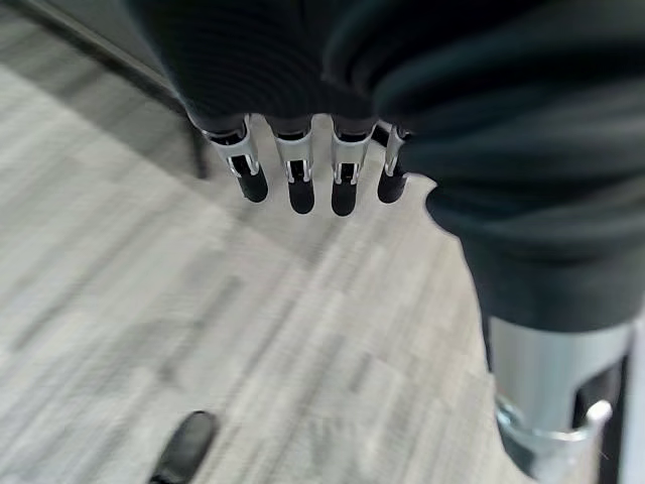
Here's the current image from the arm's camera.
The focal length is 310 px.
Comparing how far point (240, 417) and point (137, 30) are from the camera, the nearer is point (137, 30).
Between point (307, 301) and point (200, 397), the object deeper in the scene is point (307, 301).
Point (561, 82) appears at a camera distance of 4.4 centimetres.
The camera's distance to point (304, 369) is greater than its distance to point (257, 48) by 55.7 centimetres.
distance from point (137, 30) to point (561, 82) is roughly 8.1 centimetres
